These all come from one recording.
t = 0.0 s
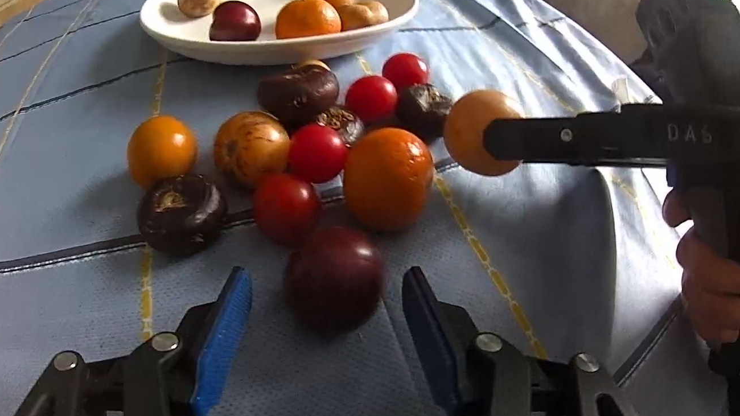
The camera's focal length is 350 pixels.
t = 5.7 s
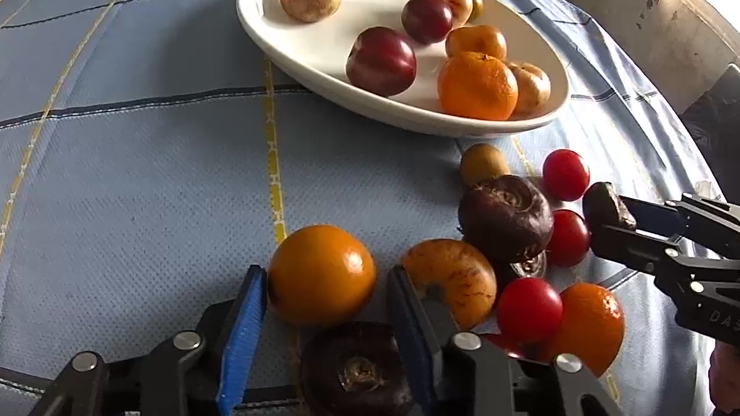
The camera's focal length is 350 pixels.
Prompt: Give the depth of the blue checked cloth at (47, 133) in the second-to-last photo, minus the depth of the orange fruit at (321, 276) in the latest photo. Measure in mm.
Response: 96 millimetres

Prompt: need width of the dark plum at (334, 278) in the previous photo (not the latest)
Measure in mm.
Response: around 38 millimetres

